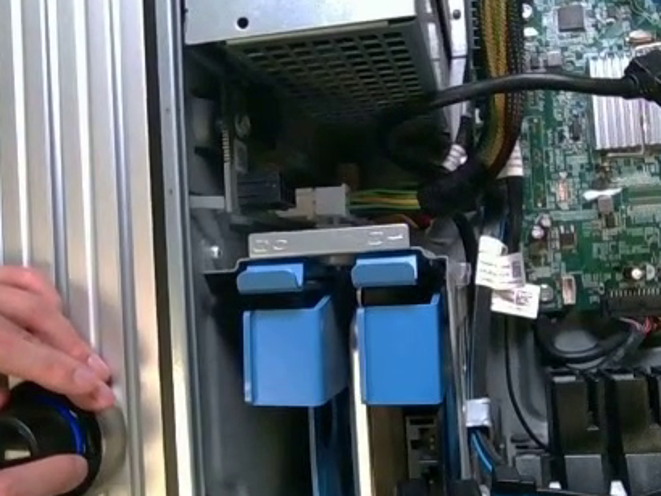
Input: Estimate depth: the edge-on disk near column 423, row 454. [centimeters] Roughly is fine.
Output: 17 cm
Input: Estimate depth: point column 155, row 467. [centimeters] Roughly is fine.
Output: 36 cm
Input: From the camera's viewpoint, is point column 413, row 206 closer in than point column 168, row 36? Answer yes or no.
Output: no
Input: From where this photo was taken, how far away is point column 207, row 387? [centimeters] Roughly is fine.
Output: 17 cm
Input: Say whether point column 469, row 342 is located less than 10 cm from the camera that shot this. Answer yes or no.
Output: no
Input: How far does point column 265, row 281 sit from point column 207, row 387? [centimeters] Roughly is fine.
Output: 3 cm
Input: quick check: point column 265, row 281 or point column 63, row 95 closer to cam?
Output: point column 265, row 281
